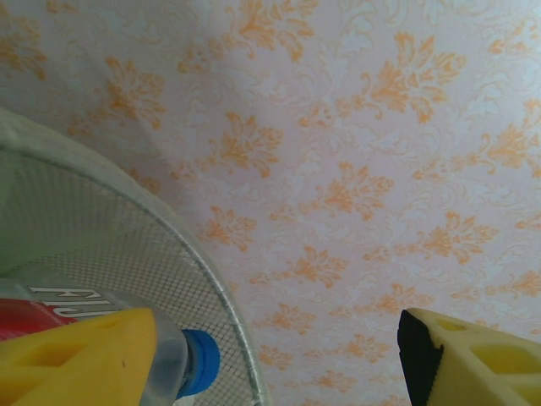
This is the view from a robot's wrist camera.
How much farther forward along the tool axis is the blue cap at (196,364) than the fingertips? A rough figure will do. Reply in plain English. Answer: Only counting the approach direction, the blue cap at (196,364) is forward of the fingertip plane by 4cm.
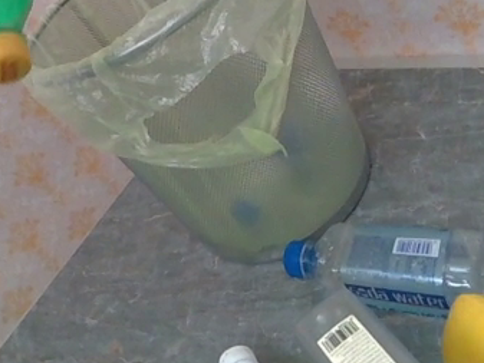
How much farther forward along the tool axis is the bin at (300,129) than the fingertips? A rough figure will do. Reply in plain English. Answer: Only counting the approach direction, the bin at (300,129) is forward of the fingertip plane by 35cm.
